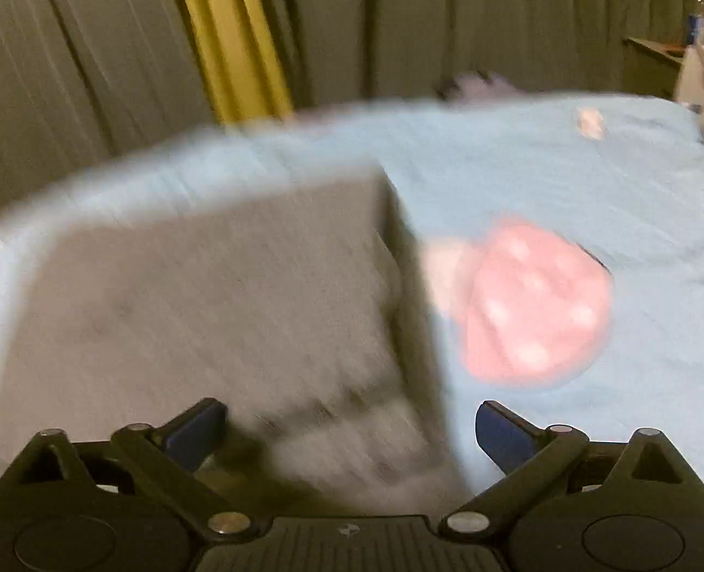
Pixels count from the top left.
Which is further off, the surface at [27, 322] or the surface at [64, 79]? The surface at [64, 79] is the more distant one.
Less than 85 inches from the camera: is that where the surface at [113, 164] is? yes
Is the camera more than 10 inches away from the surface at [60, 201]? yes
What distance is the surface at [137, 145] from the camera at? Maybe 47.1 inches.
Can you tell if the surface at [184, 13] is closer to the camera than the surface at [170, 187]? no
